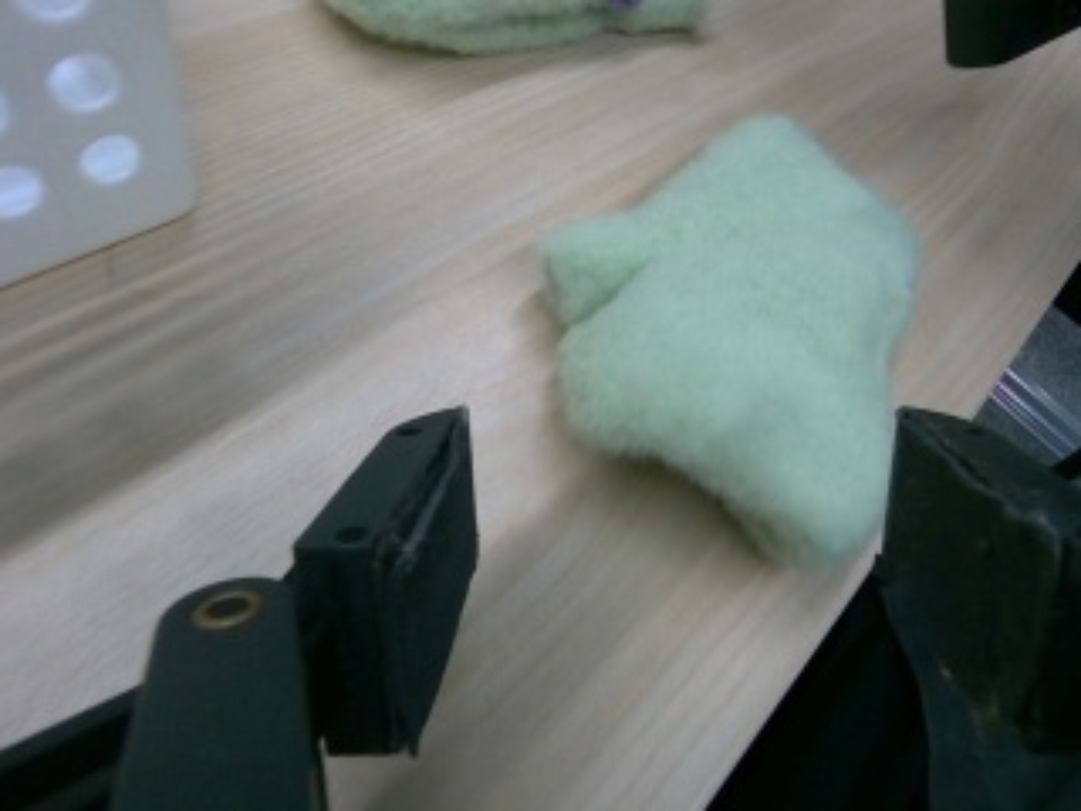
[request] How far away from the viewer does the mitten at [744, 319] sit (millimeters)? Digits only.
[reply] 144
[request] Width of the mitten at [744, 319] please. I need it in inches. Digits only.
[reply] 3.0
